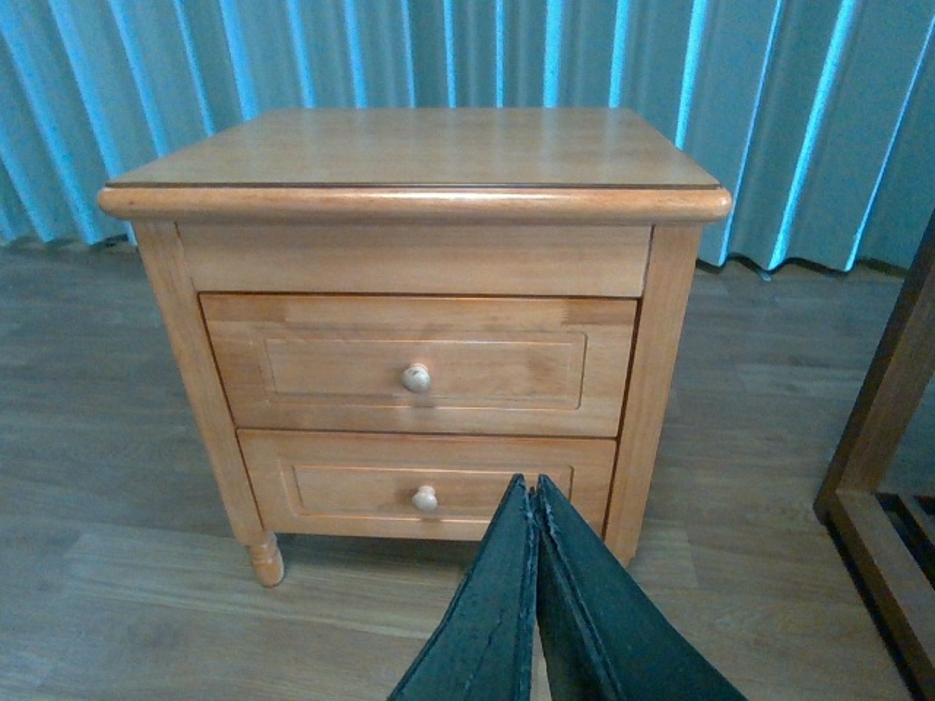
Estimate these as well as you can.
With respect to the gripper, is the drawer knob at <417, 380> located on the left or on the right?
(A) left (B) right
A

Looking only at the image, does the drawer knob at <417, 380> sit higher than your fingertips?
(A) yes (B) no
A

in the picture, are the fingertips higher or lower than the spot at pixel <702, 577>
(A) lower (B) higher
B

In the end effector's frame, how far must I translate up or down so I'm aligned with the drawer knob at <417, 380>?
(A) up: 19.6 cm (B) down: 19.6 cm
B

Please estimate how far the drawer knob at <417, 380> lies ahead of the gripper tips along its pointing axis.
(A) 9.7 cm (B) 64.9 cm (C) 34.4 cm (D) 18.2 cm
C

